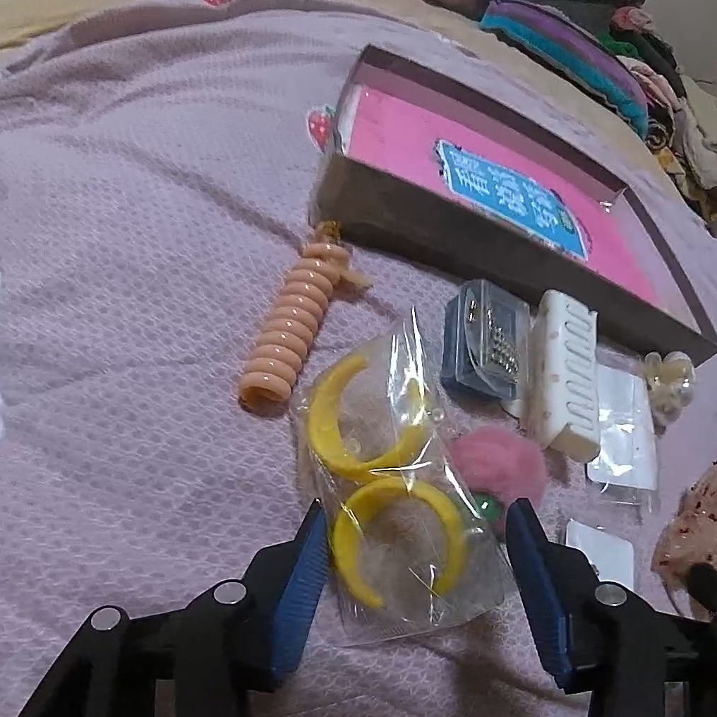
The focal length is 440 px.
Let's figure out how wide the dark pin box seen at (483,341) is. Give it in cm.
It measures about 3.5 cm.
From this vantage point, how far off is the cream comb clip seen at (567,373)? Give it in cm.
Its depth is about 16.9 cm.
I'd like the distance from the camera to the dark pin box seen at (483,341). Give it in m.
Depth: 0.170 m.
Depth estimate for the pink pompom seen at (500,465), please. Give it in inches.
About 5.3 in.
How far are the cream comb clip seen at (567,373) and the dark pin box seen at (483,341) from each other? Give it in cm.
roughly 3.7 cm
